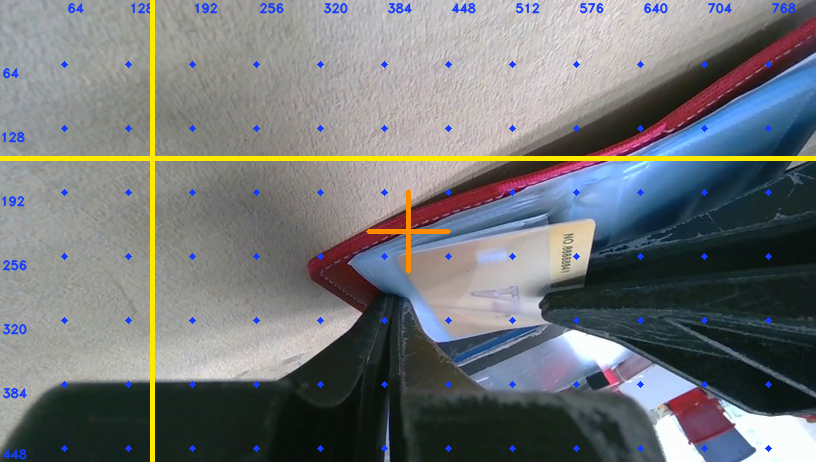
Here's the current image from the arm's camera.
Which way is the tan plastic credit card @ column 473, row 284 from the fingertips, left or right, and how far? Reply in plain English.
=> From here, 28 mm right.
